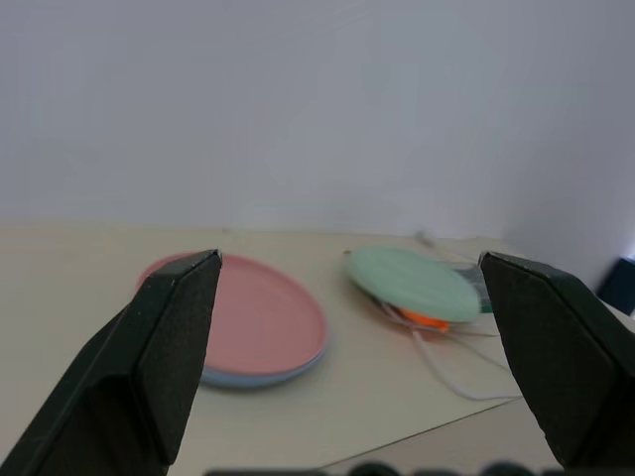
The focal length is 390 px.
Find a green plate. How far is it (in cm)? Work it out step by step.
Location: (375, 273)
Edge pixels: (348, 260), (479, 303)
Apparent size = √((479 - 348)² + (303 - 260)²) = 138 px
Actual size ≈ 18.4 cm
Distance from the camera = focal length × actual size / apparent size = 390 × 18.4 / 138 = 52.0 cm
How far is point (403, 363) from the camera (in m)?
0.43
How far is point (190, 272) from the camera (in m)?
0.08
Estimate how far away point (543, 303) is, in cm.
7.6
